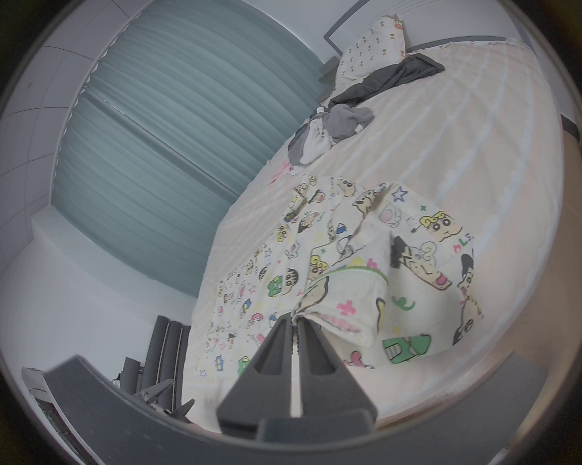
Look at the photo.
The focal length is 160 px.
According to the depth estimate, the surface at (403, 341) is 10 cm from the camera.
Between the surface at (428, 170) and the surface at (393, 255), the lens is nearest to the surface at (393, 255).
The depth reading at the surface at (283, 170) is 72 cm.
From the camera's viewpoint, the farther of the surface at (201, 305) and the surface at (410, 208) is the surface at (201, 305).
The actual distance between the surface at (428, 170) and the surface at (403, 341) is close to 23 cm.
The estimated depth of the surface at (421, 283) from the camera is 11 cm.
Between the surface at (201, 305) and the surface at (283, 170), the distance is 76 cm.
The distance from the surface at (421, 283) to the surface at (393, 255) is 4 cm.
